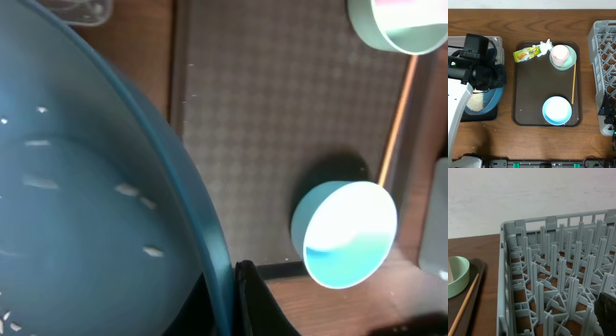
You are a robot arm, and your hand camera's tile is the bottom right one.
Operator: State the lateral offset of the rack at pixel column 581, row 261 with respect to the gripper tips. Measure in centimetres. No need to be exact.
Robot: 15 centimetres right.
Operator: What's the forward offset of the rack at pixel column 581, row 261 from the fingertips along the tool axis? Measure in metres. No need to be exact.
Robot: Approx. 0.25 metres.
